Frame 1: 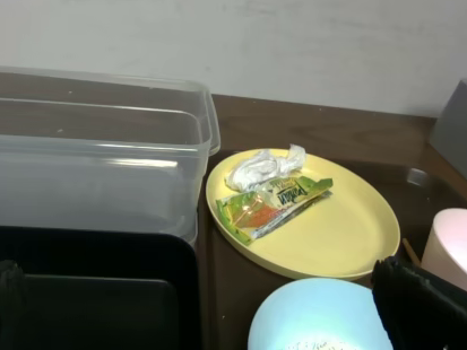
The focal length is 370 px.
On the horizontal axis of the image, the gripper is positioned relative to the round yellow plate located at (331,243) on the left.
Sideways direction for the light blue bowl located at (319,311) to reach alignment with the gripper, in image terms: left.
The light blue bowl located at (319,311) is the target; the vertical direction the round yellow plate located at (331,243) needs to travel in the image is down.
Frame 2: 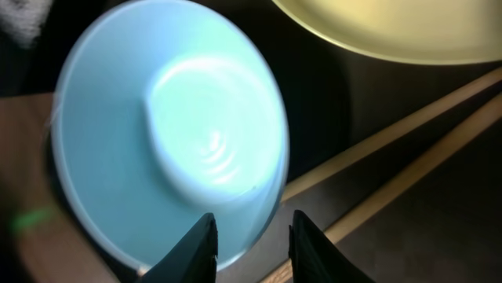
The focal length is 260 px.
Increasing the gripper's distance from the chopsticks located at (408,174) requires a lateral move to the left.
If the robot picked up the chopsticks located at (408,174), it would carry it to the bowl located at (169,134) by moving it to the left in the frame.
